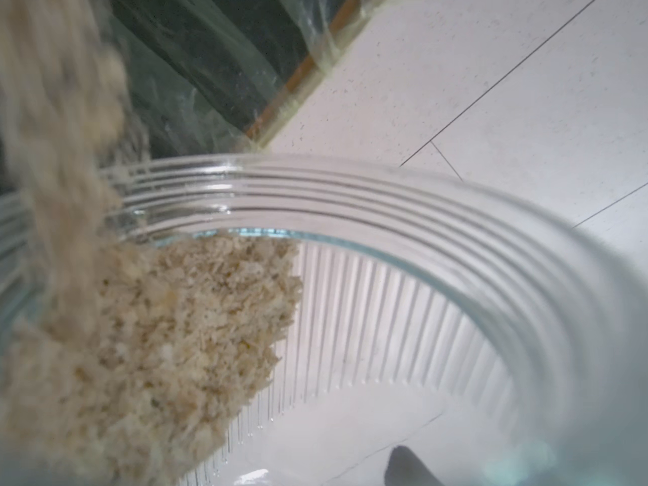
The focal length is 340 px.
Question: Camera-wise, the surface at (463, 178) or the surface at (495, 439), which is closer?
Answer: I'd say the surface at (495, 439).

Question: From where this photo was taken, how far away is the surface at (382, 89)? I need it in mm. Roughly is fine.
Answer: The surface at (382, 89) sits about 351 mm away.

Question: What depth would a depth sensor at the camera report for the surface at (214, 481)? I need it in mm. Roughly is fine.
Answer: About 177 mm from the camera.

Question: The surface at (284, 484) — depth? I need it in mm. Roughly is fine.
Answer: It's roughly 242 mm from the lens.

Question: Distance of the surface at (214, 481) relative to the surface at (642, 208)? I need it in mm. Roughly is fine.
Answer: 407 mm or so.

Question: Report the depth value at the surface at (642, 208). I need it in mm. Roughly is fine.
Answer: Somewhere near 365 mm.

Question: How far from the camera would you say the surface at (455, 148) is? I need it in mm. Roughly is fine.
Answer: 361 mm.

